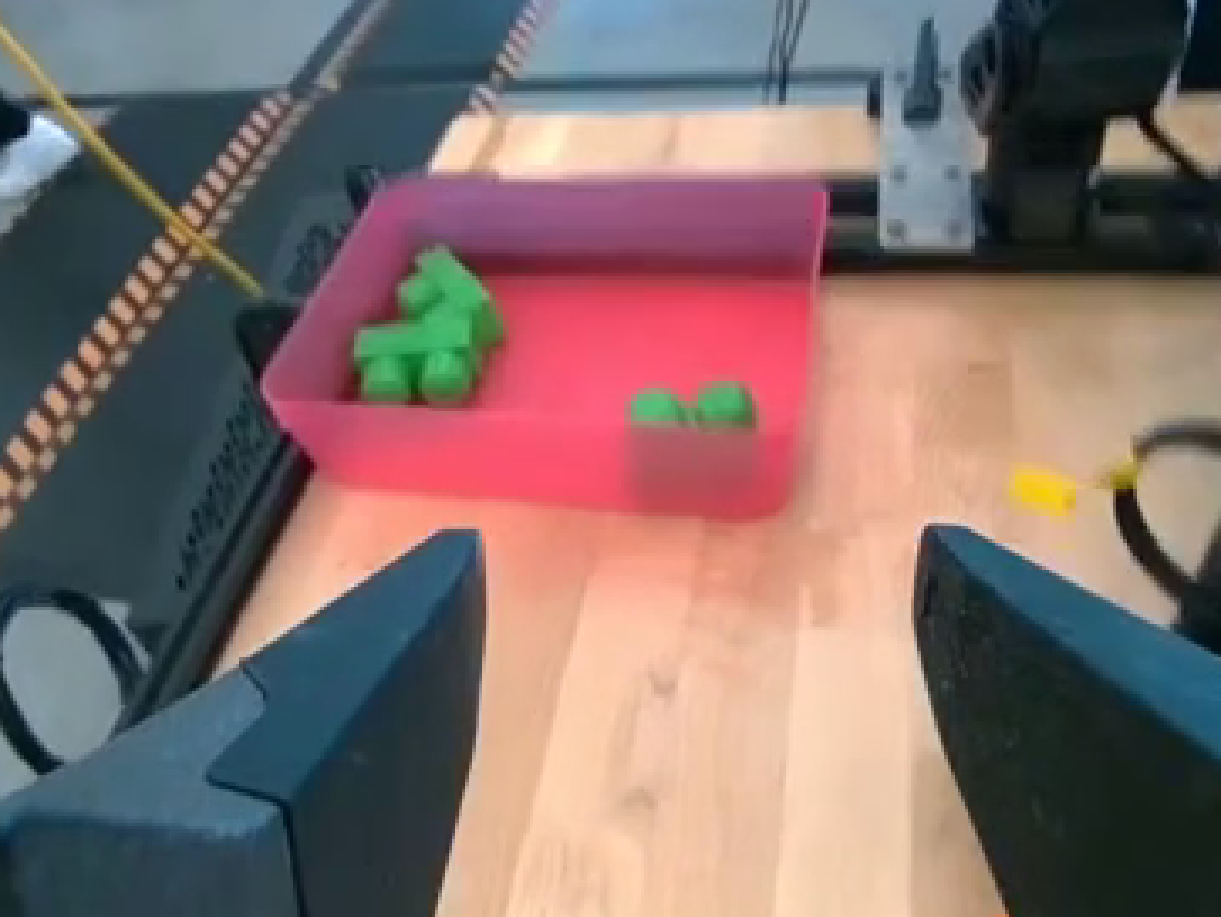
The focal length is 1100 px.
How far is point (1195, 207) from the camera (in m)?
0.577
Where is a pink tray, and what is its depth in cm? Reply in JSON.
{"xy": [521, 429], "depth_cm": 48.3}
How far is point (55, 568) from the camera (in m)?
1.686
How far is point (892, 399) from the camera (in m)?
0.537
